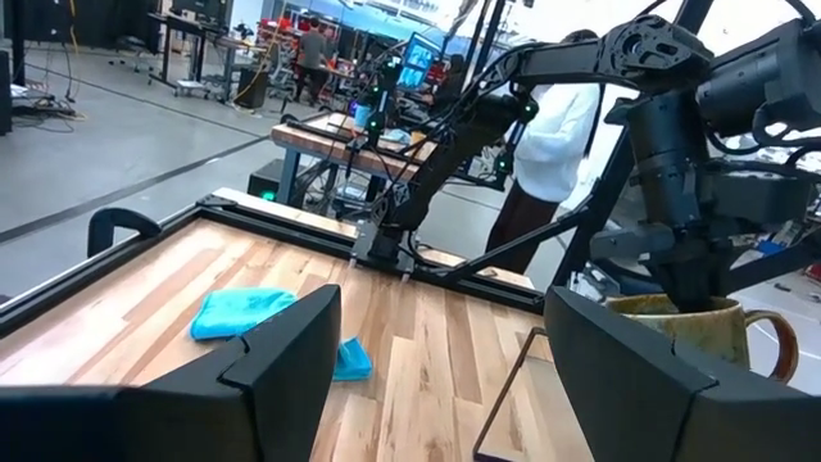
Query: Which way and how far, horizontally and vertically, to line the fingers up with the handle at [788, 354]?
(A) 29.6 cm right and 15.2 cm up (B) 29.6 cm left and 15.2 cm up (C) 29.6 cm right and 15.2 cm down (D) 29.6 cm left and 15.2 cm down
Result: (C) 29.6 cm right and 15.2 cm down
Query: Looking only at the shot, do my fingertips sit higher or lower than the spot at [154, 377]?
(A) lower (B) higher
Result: (B) higher
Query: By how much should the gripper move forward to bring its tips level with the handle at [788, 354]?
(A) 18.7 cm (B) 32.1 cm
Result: (A) 18.7 cm
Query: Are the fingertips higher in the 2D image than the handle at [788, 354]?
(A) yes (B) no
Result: (A) yes
